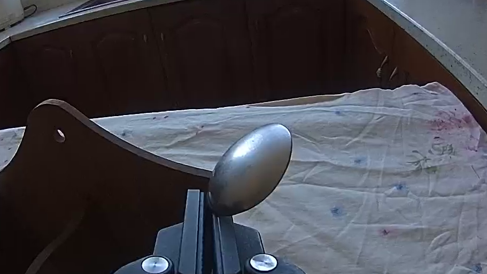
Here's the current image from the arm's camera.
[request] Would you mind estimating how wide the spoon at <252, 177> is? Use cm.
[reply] 2.0 cm
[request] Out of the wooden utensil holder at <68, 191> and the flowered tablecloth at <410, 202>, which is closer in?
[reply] The wooden utensil holder
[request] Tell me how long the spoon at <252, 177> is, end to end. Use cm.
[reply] 3.7 cm
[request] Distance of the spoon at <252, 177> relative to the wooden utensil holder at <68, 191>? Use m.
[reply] 0.089 m
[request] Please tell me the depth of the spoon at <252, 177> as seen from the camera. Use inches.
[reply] 3.9 in
